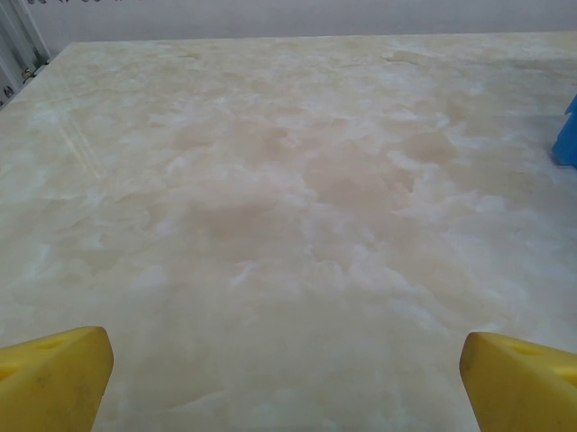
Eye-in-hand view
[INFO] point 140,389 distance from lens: 6in
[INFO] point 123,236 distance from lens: 8in
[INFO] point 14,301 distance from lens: 7in
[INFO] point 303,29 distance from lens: 16in
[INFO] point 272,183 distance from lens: 9in
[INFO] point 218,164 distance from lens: 10in
